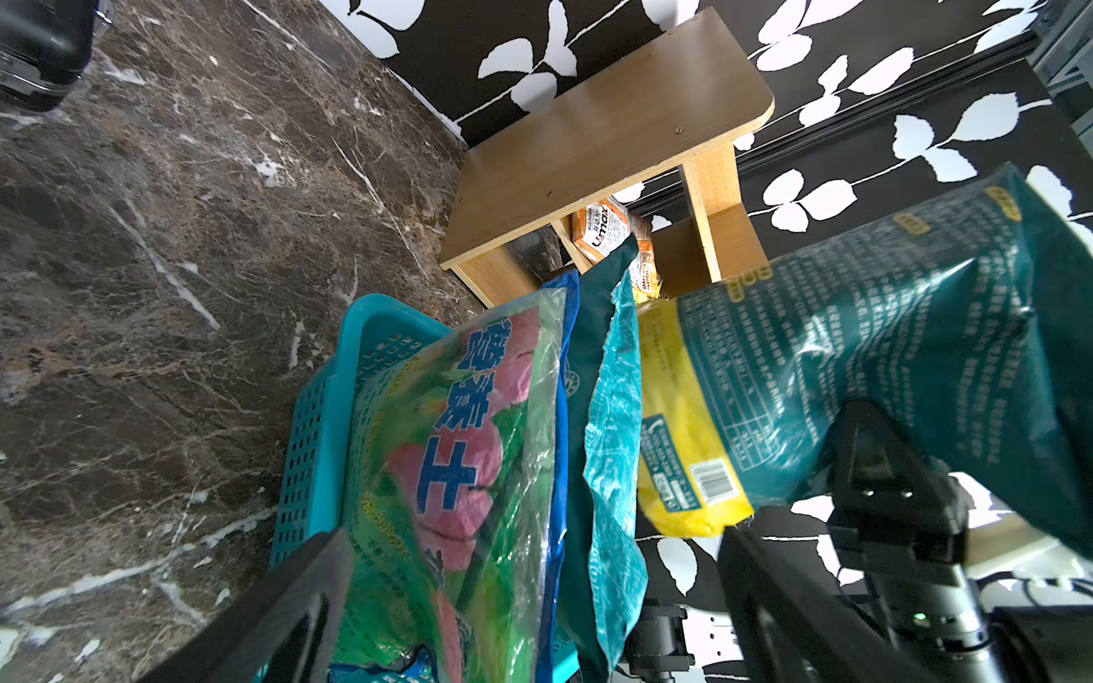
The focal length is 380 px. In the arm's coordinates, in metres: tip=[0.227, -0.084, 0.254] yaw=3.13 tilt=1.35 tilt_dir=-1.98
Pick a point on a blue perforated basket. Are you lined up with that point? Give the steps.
Blue perforated basket: at (385, 330)
Where the gripper would land if lowered straight down: (118, 595)
Offset right in the picture ≈ 0.035 m
Offset up in the picture ≈ 0.140 m
Picture right, in the arm's axes = (cos(yaw), sin(yaw)) = (cos(3.13), sin(3.13)) = (-1.000, 0.012)
Picture up, in the arm's axes = (-sin(yaw), cos(yaw)) = (-0.012, -1.000)
Move = offset right · picture right + offset up · picture up = 0.035 · (-1.000, 0.012) + 0.140 · (-0.012, -1.000) = (-0.037, -0.140) m
Target = tip + move = (0.227, -0.084) + (-0.037, -0.140) = (0.190, -0.224) m
Distance to move = √((-0.037)² + (-0.140)²) = 0.145 m
Lined up (within 0.02 m)? 0.145 ≥ 0.02, so no
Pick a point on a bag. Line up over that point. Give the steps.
Bag: at (931, 314)
Where the gripper would land if lowered straight down: (118, 595)
Offset right in the picture ≈ 0.177 m
Offset up in the picture ≈ 0.127 m
Picture right, in the arm's axes = (cos(yaw), sin(yaw)) = (cos(3.13), sin(3.13)) = (-1.000, 0.012)
Picture up, in the arm's axes = (-sin(yaw), cos(yaw)) = (-0.012, -1.000)
Move = offset right · picture right + offset up · picture up = 0.177 · (-1.000, 0.012) + 0.127 · (-0.012, -1.000) = (-0.179, -0.125) m
Target = tip + move = (0.227, -0.084) + (-0.179, -0.125) = (0.048, -0.209) m
Distance to move = √((-0.179)² + (-0.125)²) = 0.218 m
Lined up to begin with (within 0.02 m)? 0.218 ≥ 0.02, so no
